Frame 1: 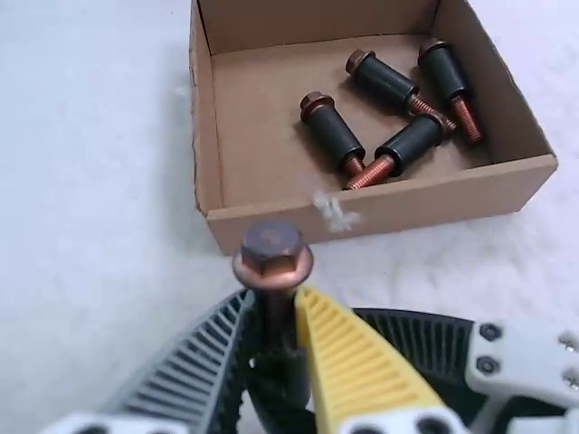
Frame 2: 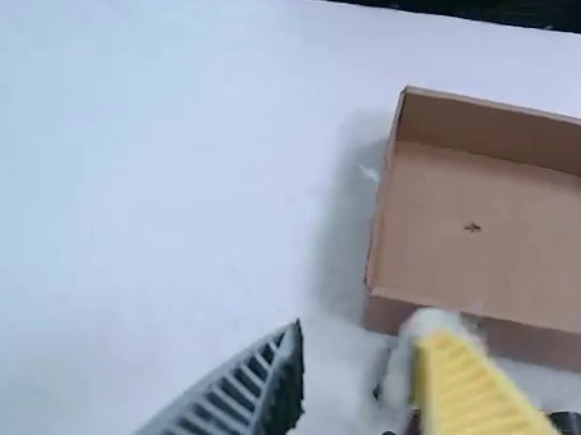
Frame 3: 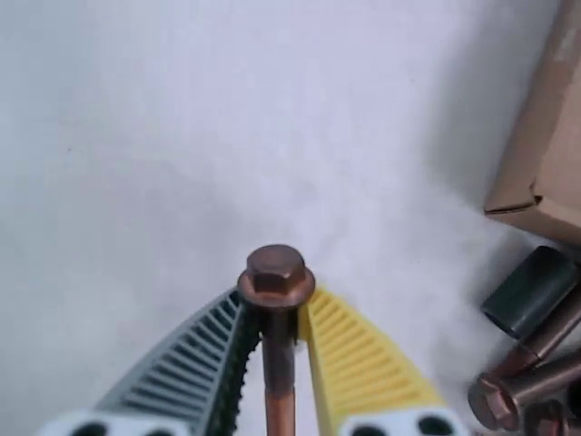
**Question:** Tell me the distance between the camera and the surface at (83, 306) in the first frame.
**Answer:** 218mm

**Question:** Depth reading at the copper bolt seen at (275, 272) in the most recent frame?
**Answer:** 110mm

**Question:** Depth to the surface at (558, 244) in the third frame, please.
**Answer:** 174mm

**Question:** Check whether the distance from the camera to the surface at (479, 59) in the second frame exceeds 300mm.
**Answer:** yes

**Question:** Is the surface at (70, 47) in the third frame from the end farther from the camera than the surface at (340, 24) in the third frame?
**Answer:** yes

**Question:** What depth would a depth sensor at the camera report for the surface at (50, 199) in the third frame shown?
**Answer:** 183mm

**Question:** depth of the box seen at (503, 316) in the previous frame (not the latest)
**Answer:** 267mm

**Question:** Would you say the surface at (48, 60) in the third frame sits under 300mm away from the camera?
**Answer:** yes

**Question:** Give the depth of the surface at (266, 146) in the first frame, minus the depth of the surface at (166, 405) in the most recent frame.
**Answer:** 189mm

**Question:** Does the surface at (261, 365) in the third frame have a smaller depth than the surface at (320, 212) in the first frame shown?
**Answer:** yes

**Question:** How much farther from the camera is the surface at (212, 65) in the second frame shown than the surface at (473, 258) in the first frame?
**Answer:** 226mm

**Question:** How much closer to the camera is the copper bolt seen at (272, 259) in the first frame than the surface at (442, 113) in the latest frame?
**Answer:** 82mm

